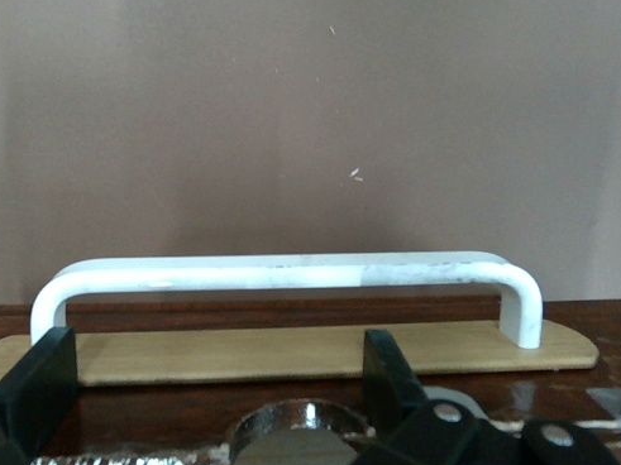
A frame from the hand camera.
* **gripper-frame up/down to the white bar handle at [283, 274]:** 3cm up
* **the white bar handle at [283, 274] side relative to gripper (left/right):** right
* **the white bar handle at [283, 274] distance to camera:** 17cm
